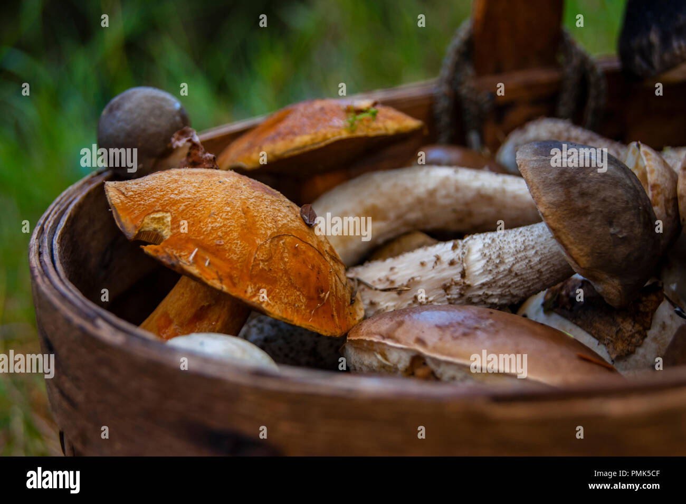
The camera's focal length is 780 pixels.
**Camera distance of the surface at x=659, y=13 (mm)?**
418 mm

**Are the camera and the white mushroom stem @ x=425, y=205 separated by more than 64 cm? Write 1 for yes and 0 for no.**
0

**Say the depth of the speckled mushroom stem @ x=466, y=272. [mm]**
331 mm

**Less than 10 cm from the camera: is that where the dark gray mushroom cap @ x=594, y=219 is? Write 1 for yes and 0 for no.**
0

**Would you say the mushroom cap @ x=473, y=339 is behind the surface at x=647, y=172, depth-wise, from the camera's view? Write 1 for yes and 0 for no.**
0

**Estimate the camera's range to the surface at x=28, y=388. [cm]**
50.1 cm

